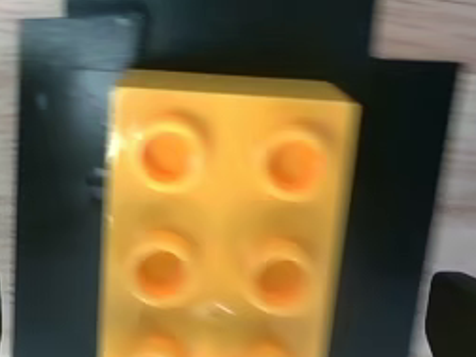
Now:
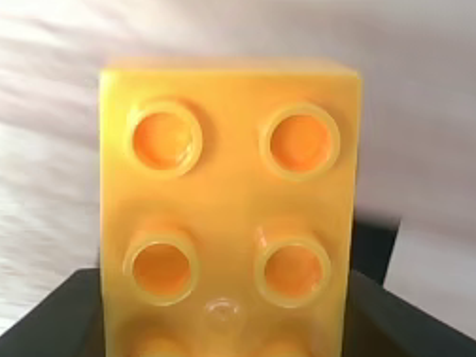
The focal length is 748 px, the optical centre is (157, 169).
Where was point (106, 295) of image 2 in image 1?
on the gripper
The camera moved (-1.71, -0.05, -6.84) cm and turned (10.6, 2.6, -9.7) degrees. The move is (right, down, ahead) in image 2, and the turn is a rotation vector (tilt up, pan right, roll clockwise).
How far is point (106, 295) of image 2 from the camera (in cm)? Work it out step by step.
Match in image 1: it moves with the camera, so can't triangulate
Estimated depth: about 9.9 cm
